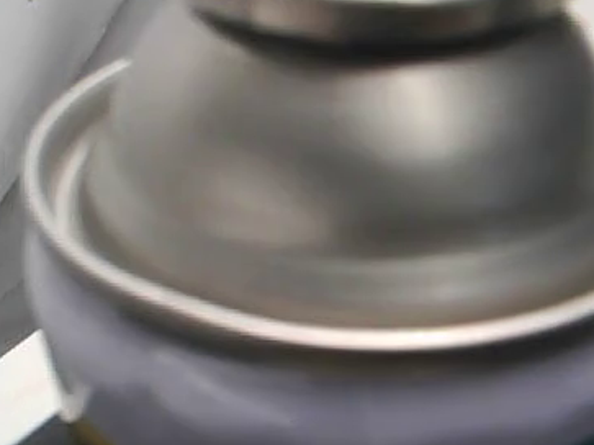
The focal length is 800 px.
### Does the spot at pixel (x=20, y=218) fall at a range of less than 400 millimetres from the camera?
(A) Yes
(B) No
B

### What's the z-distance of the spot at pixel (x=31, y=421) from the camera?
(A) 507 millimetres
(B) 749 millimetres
A

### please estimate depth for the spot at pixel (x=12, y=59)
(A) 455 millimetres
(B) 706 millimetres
B

